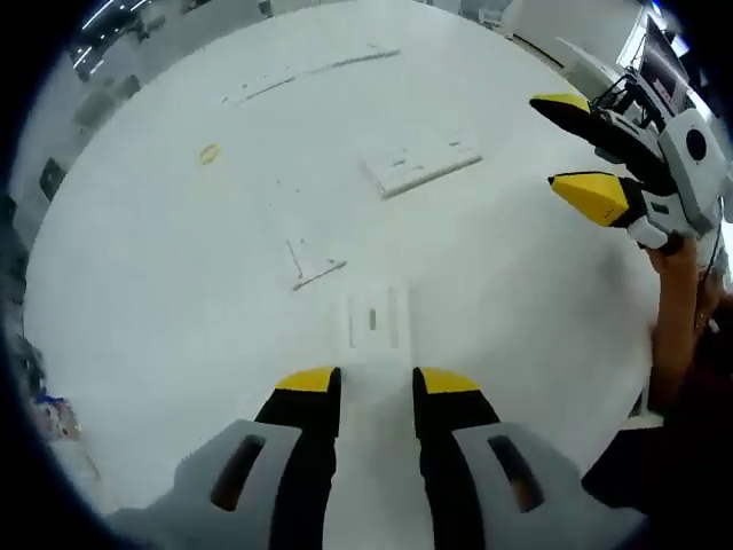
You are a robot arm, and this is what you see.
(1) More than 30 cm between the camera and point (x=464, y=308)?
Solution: No.
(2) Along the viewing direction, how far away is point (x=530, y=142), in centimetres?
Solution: ~21.1 cm.
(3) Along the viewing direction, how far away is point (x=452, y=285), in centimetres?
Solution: ~16.6 cm.
